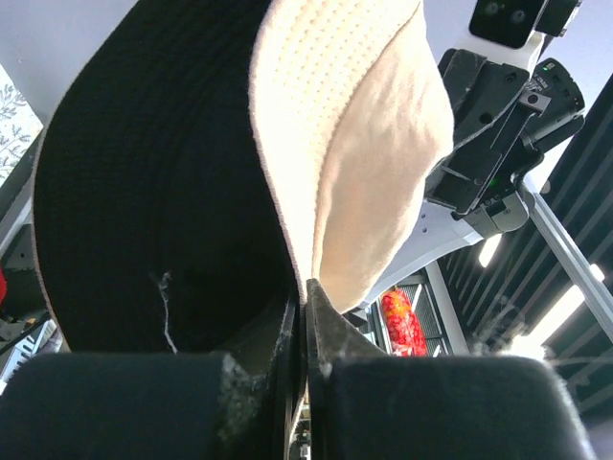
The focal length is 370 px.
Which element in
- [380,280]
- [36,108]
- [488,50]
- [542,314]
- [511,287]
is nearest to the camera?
[488,50]

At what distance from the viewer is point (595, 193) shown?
2287mm

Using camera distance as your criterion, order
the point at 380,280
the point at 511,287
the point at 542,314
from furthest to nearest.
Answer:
the point at 511,287
the point at 542,314
the point at 380,280

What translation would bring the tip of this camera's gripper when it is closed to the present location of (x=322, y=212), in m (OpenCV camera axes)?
(0.009, -0.028, 0.008)

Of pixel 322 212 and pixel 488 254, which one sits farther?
pixel 488 254

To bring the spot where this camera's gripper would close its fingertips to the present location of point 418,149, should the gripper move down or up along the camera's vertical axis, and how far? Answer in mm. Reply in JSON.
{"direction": "up", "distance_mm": 58}

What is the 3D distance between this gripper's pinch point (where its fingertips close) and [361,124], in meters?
0.070

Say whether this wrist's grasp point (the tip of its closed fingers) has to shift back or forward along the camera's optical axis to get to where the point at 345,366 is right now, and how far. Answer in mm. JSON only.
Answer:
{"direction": "back", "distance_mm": 113}

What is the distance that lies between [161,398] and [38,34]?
68.8cm

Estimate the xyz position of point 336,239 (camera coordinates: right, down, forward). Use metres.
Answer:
(0.013, 0.002, 0.171)

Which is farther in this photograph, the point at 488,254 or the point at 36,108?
the point at 488,254

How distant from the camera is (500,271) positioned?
336.1 centimetres

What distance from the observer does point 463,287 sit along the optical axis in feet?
12.585

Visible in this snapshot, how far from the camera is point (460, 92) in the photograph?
24.3cm

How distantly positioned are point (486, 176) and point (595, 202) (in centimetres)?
263.7

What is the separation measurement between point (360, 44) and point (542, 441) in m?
0.142

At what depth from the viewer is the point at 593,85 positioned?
633 mm

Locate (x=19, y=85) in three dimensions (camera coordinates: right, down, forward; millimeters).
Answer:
(-429, -221, 544)

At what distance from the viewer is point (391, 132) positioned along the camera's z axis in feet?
0.537

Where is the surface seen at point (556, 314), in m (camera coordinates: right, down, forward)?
(1.887, 0.606, 2.803)

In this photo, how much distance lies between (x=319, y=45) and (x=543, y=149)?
296mm

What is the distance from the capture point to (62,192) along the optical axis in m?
0.177

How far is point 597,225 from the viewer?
230.4cm

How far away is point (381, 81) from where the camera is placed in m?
0.154

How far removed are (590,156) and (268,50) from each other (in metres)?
2.802

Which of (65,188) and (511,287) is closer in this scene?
(65,188)

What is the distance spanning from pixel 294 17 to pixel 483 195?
0.991 ft
